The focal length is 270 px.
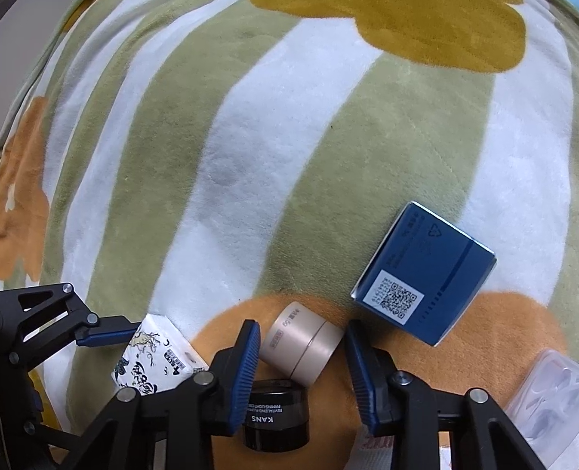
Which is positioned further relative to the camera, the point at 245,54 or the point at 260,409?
the point at 245,54

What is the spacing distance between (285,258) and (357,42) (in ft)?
0.47

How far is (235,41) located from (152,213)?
0.13m

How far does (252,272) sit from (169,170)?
87 mm

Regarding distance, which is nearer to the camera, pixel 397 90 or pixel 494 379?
pixel 494 379

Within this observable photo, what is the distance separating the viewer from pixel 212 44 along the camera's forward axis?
0.15m

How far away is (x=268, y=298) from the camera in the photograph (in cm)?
13.5

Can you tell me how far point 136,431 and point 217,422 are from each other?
26 mm

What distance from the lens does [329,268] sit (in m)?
0.12

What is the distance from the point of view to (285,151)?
0.419 feet

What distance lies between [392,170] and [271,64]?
0.328 ft

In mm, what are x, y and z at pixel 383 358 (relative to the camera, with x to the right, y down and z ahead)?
(34, 45, 85)

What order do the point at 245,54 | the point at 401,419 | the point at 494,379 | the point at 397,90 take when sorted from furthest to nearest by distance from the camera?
the point at 245,54, the point at 397,90, the point at 494,379, the point at 401,419

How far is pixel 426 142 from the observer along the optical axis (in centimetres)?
10.8

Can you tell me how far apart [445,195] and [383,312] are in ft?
0.21

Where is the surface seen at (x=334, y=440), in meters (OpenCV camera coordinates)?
(0.023, 0.107, 0.106)

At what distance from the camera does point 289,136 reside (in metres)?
0.13

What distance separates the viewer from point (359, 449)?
8.7cm

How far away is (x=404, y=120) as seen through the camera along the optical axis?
0.11m

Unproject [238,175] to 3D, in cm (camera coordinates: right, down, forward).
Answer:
(-2.8, -3.3, 13.9)

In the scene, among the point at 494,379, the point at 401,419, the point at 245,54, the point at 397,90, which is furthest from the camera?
the point at 245,54

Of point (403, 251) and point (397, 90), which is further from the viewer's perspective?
point (397, 90)

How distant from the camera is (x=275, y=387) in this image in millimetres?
107
